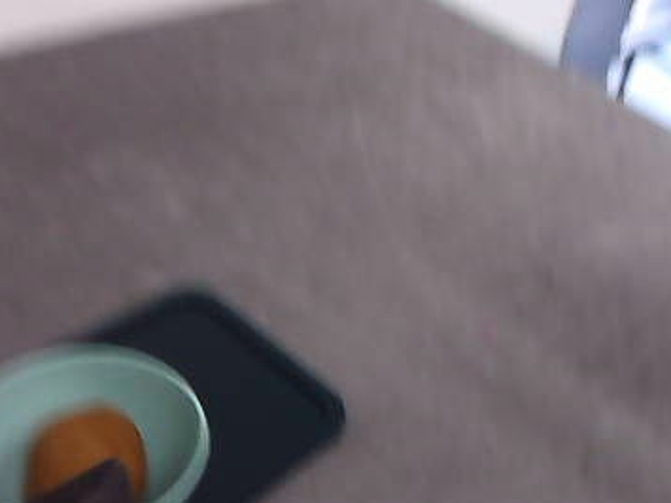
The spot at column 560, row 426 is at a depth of 57.8cm.
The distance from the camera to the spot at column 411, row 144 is 83.5cm.
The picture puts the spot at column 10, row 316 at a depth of 59.2cm.
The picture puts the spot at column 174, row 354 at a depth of 58.1cm.
